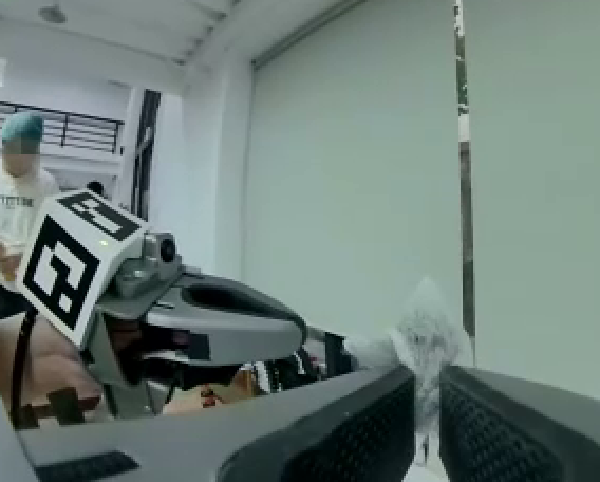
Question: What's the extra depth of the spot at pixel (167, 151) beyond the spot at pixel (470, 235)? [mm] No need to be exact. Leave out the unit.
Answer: 2599

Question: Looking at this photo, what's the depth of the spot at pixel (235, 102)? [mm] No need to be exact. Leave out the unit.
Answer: 2425

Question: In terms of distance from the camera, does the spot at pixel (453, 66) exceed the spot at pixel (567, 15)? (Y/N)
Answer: Y

